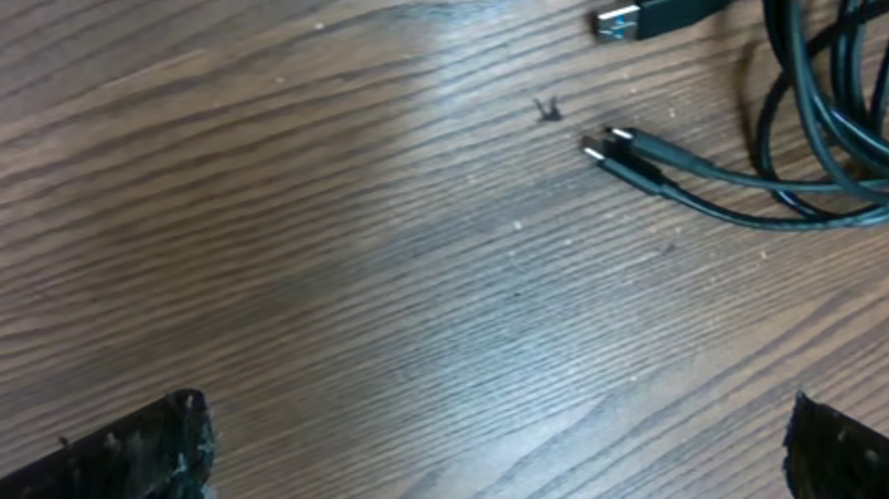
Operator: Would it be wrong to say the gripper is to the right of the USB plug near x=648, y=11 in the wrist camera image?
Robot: Yes
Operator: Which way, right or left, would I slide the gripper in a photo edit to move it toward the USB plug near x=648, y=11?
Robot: Right
